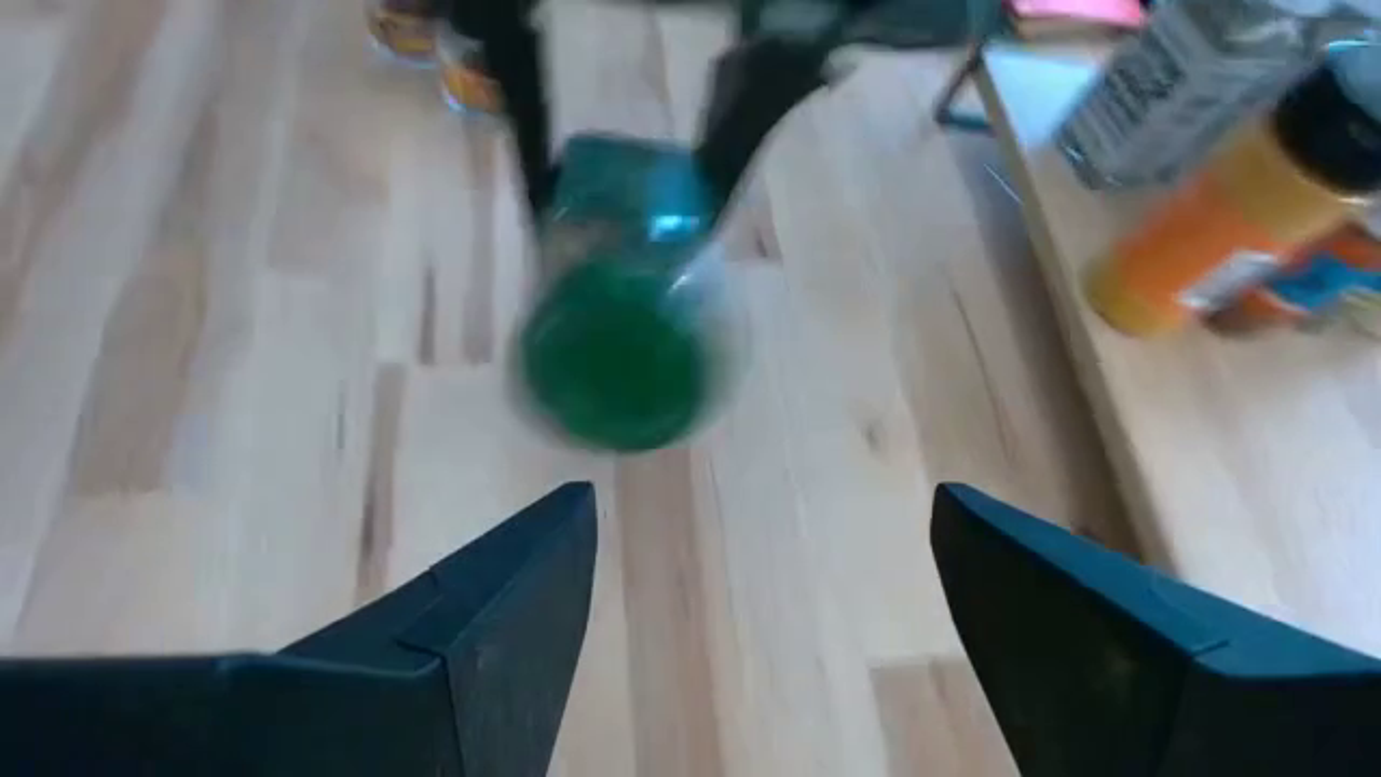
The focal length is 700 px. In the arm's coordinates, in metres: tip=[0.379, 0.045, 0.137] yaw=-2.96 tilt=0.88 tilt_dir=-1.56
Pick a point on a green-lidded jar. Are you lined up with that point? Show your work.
Green-lidded jar: pixel (631, 335)
Going straight down, the gripper lands at: (639, 654)
Error right in the image ≈ -0.020 m
Error up in the image ≈ 0.049 m
Image right, in the arm's axes = (cos(yaw), sin(yaw)) = (cos(-2.96), sin(-2.96)) = (-0.984, -0.181)
Image up, in the arm's axes = (-sin(yaw), cos(yaw)) = (0.181, -0.984)
Move = error right × image right + error up × image up = -0.020 × (-0.984, -0.181) + 0.049 × (0.181, -0.984) = (0.029, -0.045) m
New position = tip + move = (0.379, 0.045) + (0.029, -0.045) = (0.408, 0.000) m
Length of the move = √(0.029² + (-0.045)²) = 0.054 m
Lined up (within 0.02 m)? 0.054 ≥ 0.02, so no
